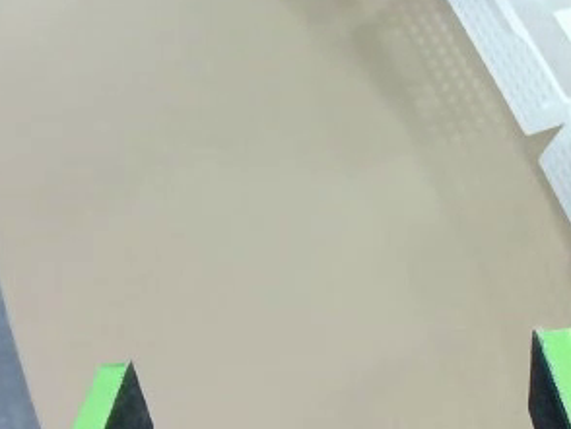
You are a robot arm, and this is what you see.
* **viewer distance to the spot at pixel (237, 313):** 0.466 m
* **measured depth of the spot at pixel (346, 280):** 0.490 m
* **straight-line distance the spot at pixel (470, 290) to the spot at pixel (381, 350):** 0.085 m
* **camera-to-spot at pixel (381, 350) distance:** 0.476 m
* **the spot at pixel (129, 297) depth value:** 0.455 m
